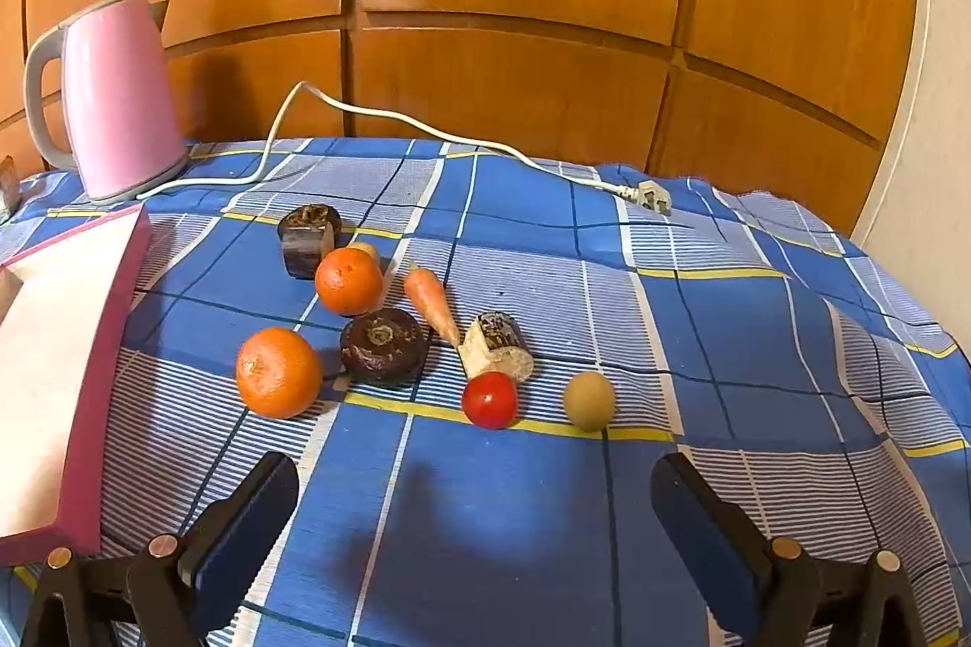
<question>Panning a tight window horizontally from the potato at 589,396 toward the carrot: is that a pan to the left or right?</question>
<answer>left</answer>
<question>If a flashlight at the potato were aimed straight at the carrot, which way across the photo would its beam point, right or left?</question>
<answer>left</answer>
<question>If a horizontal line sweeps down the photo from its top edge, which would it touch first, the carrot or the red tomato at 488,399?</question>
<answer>the carrot</answer>
